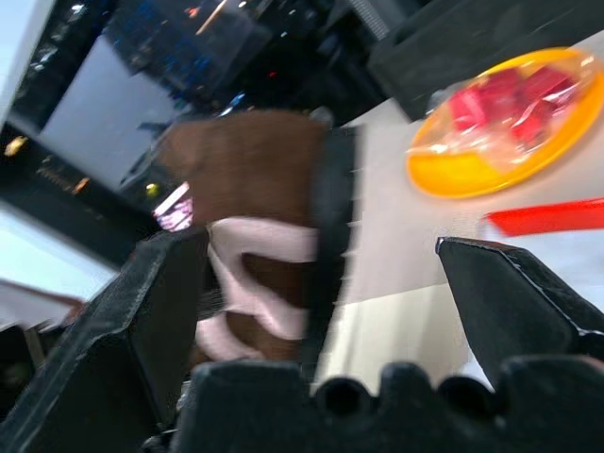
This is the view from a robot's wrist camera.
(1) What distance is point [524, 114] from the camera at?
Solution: around 34.2 cm
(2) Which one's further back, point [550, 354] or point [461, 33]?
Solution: point [461, 33]
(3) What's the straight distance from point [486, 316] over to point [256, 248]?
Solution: around 6.6 cm
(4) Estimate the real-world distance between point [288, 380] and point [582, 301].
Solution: around 5.2 cm
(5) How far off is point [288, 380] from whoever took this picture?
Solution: around 4.9 cm
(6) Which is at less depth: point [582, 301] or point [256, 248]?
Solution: point [582, 301]
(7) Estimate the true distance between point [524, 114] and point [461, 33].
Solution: around 14.5 cm
